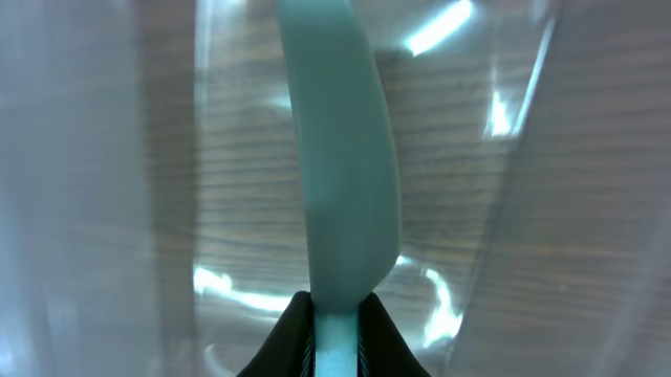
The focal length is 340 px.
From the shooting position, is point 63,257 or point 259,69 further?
point 63,257

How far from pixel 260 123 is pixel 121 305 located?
0.158 metres

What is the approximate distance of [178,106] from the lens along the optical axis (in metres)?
0.177

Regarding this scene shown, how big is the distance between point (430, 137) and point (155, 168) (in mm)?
149

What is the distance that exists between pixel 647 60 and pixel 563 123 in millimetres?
40

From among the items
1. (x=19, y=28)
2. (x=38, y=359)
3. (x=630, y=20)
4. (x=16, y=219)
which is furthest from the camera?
(x=38, y=359)

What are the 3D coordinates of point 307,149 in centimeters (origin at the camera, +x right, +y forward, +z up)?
(-1.3, 17.2, 1.9)

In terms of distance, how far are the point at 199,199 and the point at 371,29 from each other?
128 millimetres

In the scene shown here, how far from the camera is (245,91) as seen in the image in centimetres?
17.1

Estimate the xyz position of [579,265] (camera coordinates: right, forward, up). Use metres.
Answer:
(0.133, 0.182, -0.042)

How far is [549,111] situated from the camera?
15.9 centimetres

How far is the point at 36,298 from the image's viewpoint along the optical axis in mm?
227

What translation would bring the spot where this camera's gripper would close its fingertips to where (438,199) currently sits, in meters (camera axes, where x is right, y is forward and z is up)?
(0.056, 0.083, 0.028)

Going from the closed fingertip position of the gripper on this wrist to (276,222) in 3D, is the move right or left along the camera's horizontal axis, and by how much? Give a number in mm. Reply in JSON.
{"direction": "left", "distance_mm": 31}

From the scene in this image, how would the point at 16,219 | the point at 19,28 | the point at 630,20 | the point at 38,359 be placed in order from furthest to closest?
1. the point at 38,359
2. the point at 16,219
3. the point at 19,28
4. the point at 630,20

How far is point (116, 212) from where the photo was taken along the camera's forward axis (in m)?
0.200

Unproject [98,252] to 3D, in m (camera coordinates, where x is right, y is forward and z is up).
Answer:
(-0.146, 0.211, -0.041)

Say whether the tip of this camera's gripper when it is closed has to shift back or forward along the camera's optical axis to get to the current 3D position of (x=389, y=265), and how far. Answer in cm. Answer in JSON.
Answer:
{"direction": "forward", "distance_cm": 9.6}

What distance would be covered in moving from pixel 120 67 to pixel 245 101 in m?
0.068

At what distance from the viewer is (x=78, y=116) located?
7.26 inches

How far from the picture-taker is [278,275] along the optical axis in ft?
0.664

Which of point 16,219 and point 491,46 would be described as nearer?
point 491,46

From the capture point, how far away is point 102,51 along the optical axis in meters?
0.172

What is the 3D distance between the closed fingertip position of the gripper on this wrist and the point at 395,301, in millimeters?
116

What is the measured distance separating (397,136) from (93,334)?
24.2 centimetres

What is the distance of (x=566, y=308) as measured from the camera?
190 mm

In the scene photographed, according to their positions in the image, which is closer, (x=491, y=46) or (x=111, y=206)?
(x=491, y=46)
